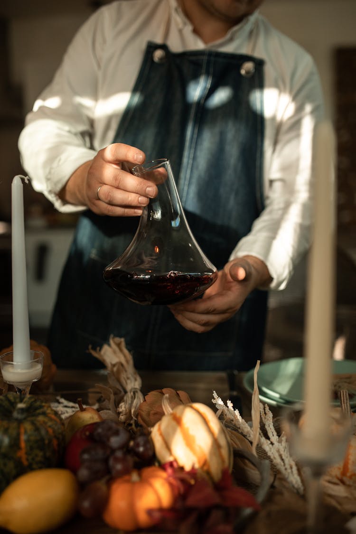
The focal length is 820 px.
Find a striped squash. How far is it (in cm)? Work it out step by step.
Location: (192, 439)
Endpoints: (161, 419), (231, 462)
Size in the image = √((231 - 161)² + (462 - 419)²) = 82 px
Real size ≈ 8.9 cm
Distance = focal length · real size / size in the image = 820 · 8.9 / 82 = 89.0 cm
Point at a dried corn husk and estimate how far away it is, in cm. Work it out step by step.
Location: (120, 379)
Endpoints: (110, 336), (130, 422)
Size in the image = √((130 - 110)² + (422 - 336)²) = 88 px
Real size ≈ 12.5 cm
Distance = focal length · real size / size in the image = 820 · 12.5 / 88 = 116.5 cm
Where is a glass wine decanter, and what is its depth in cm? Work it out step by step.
Location: (162, 248)
Endpoints: (161, 303), (162, 159)
Size in the image = √((162 - 161)² + (303 - 159)²) = 144 px
Real size ≈ 20.2 cm
Distance = focal length · real size / size in the image = 820 · 20.2 / 144 = 115.0 cm
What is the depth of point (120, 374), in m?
1.18
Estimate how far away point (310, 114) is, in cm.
161.9
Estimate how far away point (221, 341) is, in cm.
165.8
